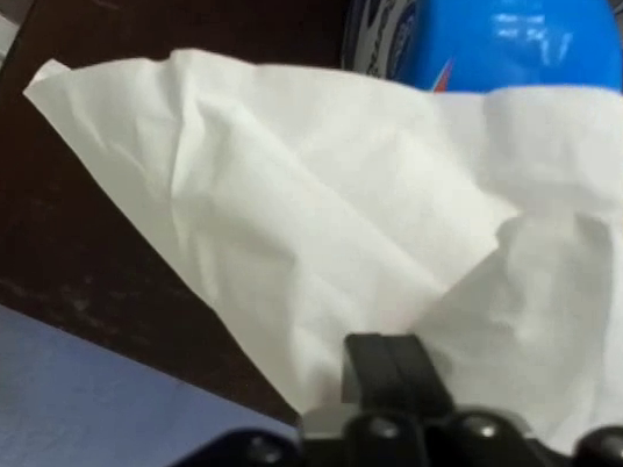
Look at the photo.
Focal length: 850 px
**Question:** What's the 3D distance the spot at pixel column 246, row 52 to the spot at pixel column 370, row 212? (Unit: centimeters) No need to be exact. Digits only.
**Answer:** 24

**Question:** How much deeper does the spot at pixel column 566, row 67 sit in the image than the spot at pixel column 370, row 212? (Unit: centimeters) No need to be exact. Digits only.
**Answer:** 10

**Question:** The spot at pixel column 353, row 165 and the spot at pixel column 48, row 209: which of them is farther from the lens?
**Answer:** spot at pixel column 48, row 209

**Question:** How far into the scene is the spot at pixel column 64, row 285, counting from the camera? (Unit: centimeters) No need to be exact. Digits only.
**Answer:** 49

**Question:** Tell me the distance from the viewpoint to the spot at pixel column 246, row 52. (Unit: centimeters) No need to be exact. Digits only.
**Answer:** 42

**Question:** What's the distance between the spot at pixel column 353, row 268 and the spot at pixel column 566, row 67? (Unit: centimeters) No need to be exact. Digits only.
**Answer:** 14

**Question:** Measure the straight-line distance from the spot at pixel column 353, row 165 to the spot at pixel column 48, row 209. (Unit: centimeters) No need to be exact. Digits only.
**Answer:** 31

